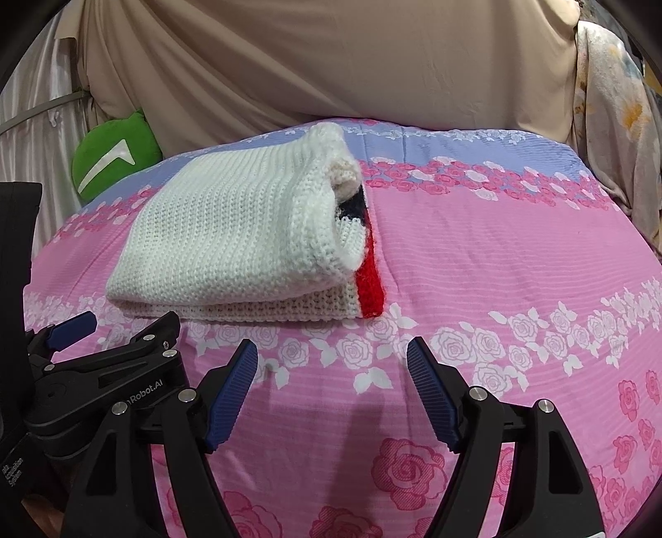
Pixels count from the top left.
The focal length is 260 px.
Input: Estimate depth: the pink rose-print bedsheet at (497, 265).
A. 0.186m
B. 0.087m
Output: A. 0.186m
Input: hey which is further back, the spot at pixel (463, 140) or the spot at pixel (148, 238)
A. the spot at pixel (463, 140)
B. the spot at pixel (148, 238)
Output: A. the spot at pixel (463, 140)
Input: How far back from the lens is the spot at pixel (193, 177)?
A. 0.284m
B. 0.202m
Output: B. 0.202m
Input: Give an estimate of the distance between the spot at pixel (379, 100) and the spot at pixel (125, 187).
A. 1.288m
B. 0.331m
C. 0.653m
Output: C. 0.653m
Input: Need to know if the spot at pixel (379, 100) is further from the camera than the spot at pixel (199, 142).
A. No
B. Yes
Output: A. No
